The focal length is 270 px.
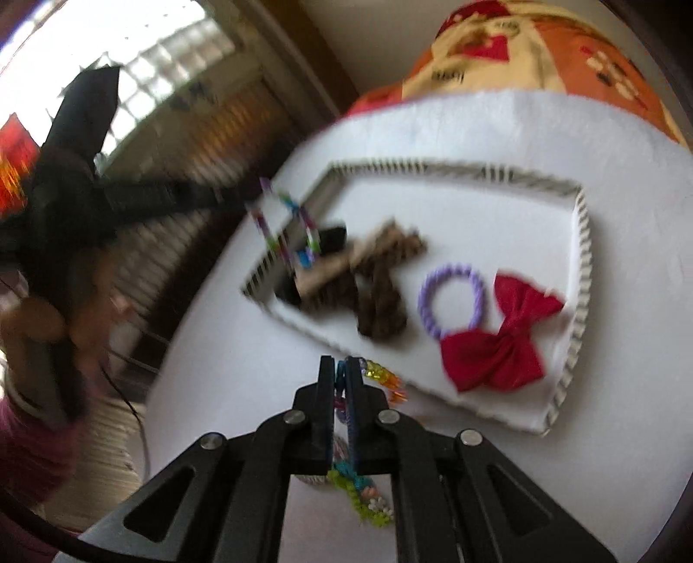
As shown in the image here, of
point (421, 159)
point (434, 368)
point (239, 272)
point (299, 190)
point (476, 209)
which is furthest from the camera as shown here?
point (299, 190)

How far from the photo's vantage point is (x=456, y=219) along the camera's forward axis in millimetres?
249

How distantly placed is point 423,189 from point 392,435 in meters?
0.294

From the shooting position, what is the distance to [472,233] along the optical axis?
9.14 inches

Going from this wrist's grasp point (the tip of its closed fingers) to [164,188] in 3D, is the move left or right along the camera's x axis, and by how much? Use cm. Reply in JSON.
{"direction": "left", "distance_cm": 7.3}

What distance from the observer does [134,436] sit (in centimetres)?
34.5

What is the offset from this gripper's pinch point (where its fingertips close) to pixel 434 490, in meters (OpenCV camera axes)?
(0.022, 0.009, -0.083)

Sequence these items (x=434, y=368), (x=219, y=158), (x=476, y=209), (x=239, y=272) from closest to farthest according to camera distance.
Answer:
(x=434, y=368)
(x=476, y=209)
(x=239, y=272)
(x=219, y=158)

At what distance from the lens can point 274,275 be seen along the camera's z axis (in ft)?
1.094

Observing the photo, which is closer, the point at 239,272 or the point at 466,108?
the point at 466,108

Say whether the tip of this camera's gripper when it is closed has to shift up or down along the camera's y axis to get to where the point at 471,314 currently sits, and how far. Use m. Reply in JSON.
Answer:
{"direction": "up", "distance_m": 0.021}

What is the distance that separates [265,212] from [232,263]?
4.30 inches

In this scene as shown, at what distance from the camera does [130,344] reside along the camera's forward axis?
0.427 meters

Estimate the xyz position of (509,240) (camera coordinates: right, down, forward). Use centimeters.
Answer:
(16.6, -5.3, 20.8)

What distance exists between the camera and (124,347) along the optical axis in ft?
1.366

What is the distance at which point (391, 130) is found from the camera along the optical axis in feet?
1.079

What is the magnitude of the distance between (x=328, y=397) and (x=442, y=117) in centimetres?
36.9

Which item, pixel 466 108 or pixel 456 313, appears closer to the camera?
pixel 456 313

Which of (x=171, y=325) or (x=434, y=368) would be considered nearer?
(x=434, y=368)

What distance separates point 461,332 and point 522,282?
70 millimetres

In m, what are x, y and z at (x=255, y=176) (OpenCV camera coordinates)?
(-0.186, -0.282, 0.562)

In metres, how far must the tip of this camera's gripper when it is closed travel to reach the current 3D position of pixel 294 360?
0.143

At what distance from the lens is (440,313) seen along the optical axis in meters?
0.213

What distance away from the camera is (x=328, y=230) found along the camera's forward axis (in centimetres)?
28.6

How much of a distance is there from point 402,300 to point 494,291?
85mm

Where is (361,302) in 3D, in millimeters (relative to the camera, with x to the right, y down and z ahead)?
(24, 6, 234)

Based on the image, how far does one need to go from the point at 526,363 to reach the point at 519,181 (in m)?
0.189
